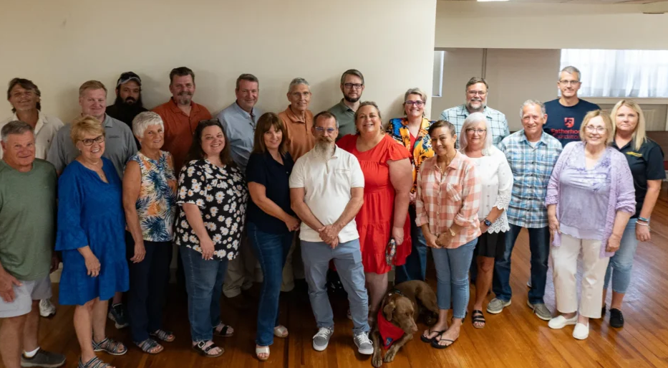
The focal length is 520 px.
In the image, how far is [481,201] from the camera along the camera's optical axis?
12.0 ft

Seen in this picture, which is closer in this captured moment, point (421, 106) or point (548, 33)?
point (421, 106)

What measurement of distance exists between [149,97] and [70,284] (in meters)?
1.93

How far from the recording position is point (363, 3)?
4401mm

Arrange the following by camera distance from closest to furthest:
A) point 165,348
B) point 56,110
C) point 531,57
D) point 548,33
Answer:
point 165,348 < point 56,110 < point 548,33 < point 531,57

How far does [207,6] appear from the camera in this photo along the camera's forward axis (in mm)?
4319

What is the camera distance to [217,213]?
127 inches

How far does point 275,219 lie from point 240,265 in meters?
1.24

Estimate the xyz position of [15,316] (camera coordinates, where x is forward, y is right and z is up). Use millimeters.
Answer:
(2956, -1837, -764)

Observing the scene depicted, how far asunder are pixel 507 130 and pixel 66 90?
12.2ft

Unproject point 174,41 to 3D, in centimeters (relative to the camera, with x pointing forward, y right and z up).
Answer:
(435, -134, 119)

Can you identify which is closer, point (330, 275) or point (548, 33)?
point (330, 275)

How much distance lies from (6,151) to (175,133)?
1.36 metres

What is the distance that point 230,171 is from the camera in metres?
3.33

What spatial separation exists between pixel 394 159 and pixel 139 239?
5.68 feet

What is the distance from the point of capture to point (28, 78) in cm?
431

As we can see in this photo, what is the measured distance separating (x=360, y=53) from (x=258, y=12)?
925mm

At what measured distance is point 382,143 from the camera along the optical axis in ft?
11.6

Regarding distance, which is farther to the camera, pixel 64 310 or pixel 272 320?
pixel 64 310

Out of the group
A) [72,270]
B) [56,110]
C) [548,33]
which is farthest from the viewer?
[548,33]

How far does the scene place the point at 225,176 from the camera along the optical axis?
10.7 feet

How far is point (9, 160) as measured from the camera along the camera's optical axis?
2.84 meters

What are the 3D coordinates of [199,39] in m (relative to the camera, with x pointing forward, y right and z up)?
(4.36, -1.13, 1.21)
